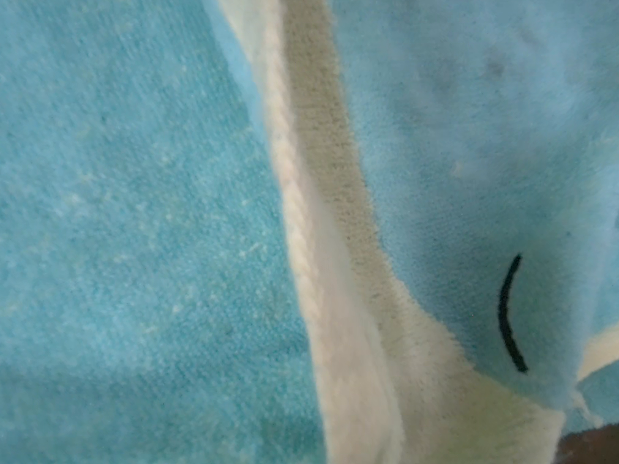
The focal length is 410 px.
The actual distance between pixel x=97, y=158 and pixel x=226, y=344 is close to 5 centimetres.
Measured from the camera, pixel x=386, y=203 is 12 centimetres away.
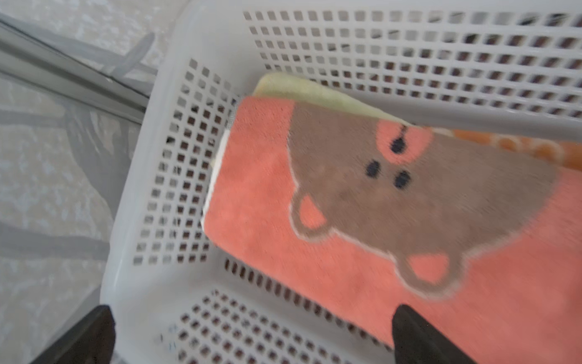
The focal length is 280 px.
The actual distance between pixel x=46, y=45 and pixel x=241, y=27 is close to 18 centimetres.
Measured from the camera, pixel x=346, y=128 is 21 centimetres away.
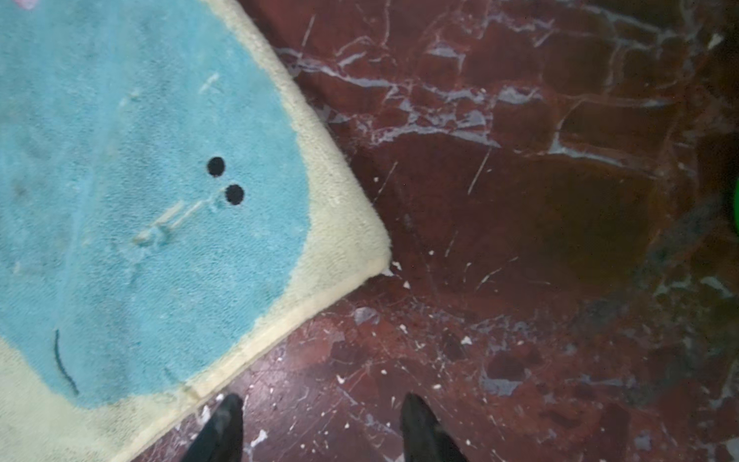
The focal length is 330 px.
The actual distance between pixel x=610, y=56 and pixel x=521, y=145 is close to 5 centimetres.
Measured from the camera, pixel x=137, y=319 is 14 centimetres away.
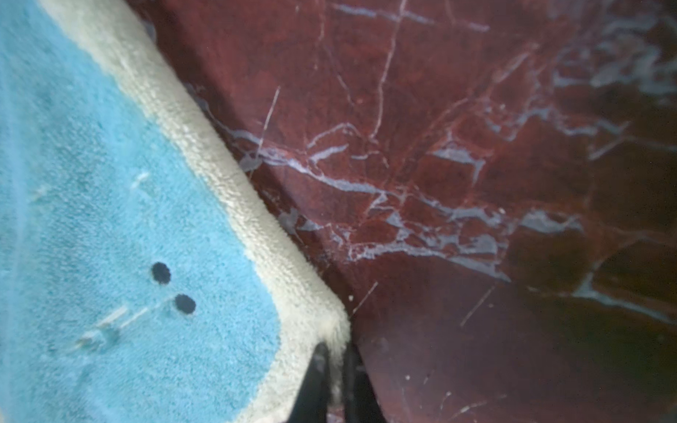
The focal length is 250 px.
The actual distance between pixel x=201, y=202 and pixel x=435, y=18 is close to 9 centimetres.
Measured from the camera, pixel x=587, y=108 is 7 centimetres away.
